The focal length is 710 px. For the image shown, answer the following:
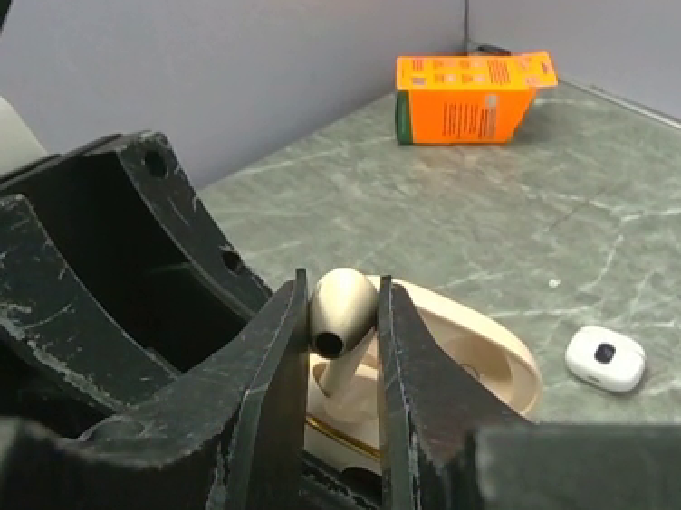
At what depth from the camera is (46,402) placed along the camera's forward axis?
0.477 feet

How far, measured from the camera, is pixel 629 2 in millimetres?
746

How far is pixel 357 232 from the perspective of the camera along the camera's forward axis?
659 millimetres

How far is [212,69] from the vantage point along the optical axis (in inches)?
27.67

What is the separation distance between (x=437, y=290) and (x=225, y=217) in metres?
0.221

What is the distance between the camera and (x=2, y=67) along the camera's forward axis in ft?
1.870

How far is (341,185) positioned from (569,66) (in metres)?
0.353

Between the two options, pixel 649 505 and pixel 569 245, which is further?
pixel 569 245

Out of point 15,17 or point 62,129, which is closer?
point 15,17

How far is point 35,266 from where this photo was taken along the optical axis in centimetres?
14.2

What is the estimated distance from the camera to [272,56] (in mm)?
745

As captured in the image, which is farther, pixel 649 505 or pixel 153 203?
pixel 153 203

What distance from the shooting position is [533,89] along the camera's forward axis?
0.700m

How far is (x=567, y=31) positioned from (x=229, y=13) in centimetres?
40.6

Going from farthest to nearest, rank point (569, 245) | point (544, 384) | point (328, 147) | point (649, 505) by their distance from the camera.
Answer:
point (328, 147)
point (569, 245)
point (544, 384)
point (649, 505)

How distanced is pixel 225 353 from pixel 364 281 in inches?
1.74

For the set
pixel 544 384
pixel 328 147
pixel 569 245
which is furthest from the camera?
pixel 328 147

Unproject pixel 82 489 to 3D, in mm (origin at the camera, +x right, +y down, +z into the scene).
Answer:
(-14, 13, 40)

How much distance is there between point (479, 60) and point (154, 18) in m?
0.334

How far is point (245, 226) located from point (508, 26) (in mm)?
456

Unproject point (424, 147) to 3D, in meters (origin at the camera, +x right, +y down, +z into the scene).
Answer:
(0.090, -0.115, 0.752)

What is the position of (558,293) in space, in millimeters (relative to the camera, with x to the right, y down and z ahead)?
(180, 32, 582)

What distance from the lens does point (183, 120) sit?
2.328 ft
